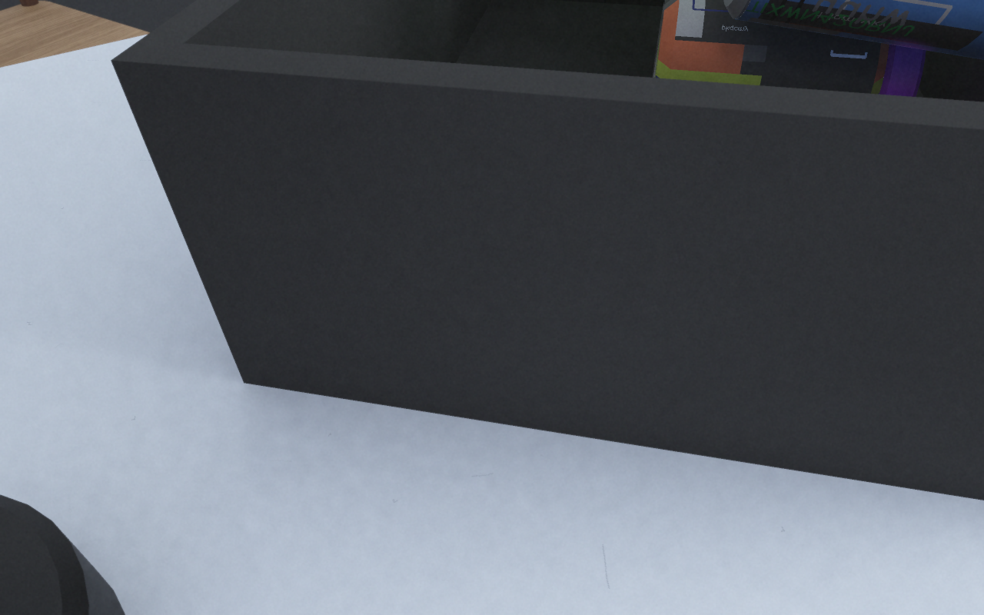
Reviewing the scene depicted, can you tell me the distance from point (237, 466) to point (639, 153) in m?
0.16

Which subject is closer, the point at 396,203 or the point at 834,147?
the point at 834,147

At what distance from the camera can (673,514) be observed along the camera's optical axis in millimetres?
207

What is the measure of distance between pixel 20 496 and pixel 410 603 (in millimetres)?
130

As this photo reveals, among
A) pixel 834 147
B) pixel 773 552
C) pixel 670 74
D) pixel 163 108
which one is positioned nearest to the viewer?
pixel 834 147

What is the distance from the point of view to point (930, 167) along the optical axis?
0.463ft

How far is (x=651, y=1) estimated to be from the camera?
497 millimetres

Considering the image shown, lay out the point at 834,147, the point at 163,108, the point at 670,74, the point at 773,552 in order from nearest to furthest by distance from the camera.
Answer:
1. the point at 834,147
2. the point at 163,108
3. the point at 773,552
4. the point at 670,74

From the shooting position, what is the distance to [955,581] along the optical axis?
0.624ft

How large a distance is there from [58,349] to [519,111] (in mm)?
213

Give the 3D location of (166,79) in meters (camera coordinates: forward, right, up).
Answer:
(0.165, -0.079, 0.055)

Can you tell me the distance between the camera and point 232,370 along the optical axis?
0.826 feet

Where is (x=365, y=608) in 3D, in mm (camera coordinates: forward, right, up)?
(188, -35, -83)

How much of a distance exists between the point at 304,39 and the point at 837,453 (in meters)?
0.22

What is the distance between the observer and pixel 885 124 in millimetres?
137

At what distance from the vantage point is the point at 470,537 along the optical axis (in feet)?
0.66

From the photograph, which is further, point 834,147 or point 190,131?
point 190,131

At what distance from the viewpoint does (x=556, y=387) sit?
21.3 centimetres

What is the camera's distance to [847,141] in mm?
141

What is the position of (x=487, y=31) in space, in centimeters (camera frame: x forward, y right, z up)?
(46.9, -0.3, 18.9)

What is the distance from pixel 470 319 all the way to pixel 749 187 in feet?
0.28

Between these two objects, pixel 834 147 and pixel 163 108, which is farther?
pixel 163 108
